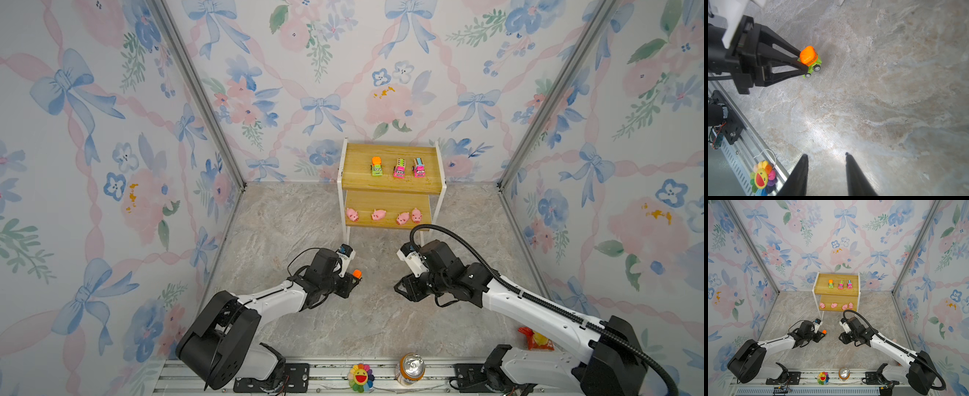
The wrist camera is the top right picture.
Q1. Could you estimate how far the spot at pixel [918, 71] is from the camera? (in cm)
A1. 19.1 cm

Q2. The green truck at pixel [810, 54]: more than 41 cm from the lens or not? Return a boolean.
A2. false

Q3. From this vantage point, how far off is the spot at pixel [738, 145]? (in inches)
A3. 11.4 in

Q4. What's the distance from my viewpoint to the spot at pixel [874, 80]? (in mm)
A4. 208 mm

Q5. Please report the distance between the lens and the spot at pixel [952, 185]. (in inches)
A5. 6.6 in

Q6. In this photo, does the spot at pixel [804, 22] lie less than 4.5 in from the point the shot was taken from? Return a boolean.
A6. false

